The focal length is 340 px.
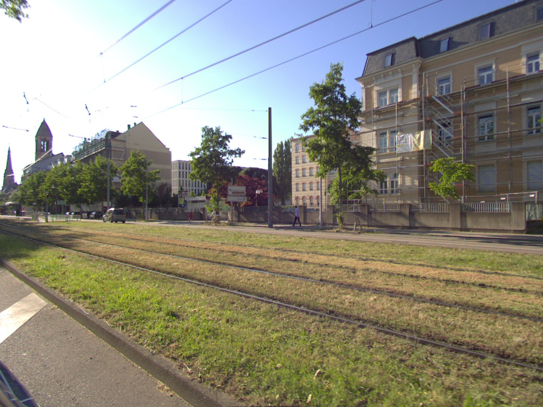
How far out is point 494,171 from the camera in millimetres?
28620

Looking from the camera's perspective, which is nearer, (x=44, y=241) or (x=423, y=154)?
(x=44, y=241)

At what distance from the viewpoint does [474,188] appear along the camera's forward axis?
29.7 m

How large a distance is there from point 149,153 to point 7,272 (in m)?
75.5

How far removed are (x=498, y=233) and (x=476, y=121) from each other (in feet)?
43.0

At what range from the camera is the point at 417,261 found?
27.7 ft

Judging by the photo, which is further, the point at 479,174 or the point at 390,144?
the point at 390,144

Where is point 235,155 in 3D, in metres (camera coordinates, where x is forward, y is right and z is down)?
(35.66, -3.82, -4.93)

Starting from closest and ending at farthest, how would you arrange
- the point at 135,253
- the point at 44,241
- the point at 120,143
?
1. the point at 135,253
2. the point at 44,241
3. the point at 120,143

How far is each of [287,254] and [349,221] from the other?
19719 mm

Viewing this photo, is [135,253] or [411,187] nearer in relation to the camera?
[135,253]

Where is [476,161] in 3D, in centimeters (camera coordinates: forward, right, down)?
(2896, 1738, -349)

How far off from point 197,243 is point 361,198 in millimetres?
26778

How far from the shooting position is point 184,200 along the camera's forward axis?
169 ft

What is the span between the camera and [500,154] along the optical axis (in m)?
28.3

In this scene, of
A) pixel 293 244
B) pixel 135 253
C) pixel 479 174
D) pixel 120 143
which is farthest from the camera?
pixel 120 143

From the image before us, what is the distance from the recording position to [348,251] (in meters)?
11.1

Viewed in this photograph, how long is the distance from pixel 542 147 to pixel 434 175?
8.24m

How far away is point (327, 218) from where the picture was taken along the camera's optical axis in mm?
30100

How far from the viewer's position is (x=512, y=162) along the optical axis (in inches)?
1091

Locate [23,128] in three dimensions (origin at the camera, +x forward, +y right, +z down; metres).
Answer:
(18.10, -13.38, -3.94)

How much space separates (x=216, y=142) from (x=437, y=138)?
20973 millimetres

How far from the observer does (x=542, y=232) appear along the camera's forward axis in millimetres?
20899
